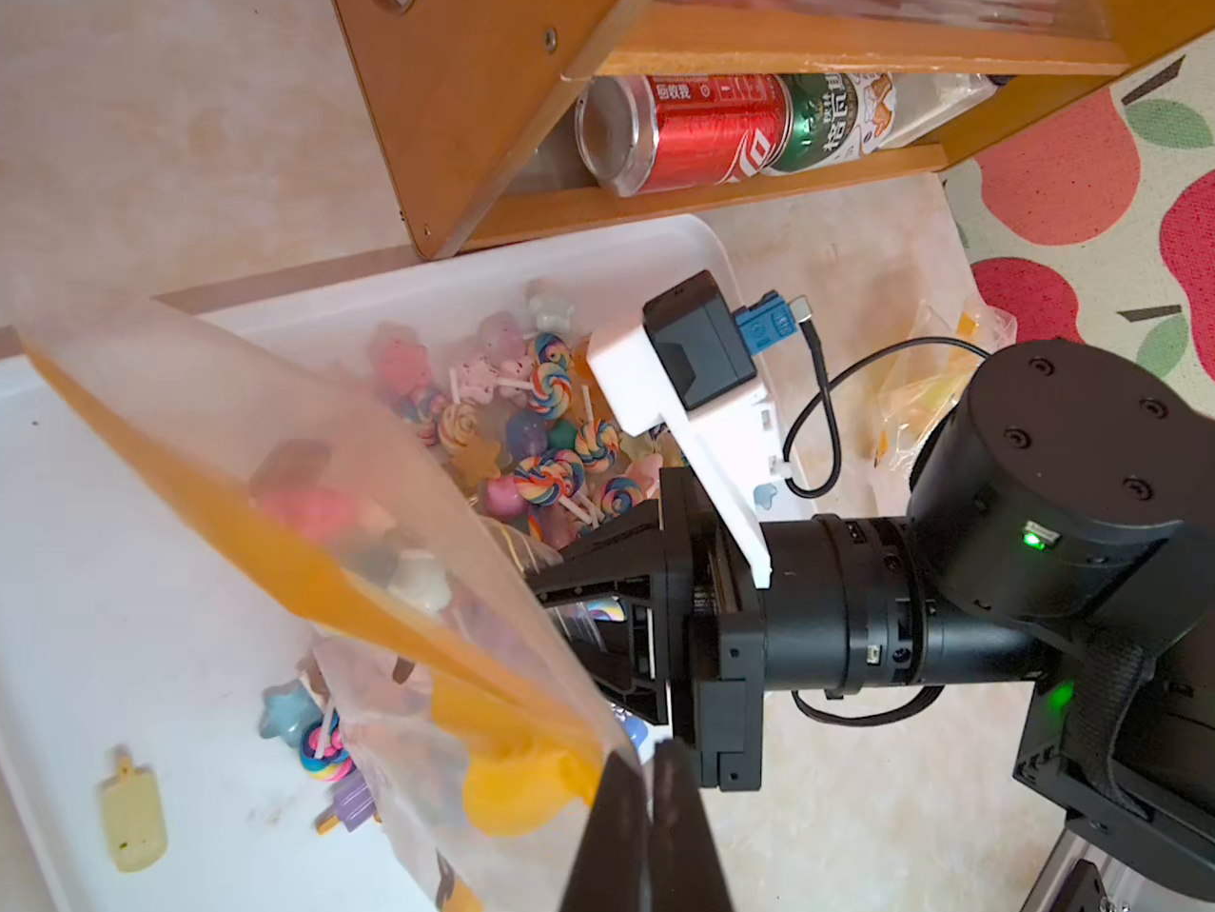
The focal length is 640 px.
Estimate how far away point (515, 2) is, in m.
0.196
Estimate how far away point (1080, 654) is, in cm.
19.1
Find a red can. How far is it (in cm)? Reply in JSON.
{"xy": [666, 131], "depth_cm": 31.1}
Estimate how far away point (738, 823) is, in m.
0.360
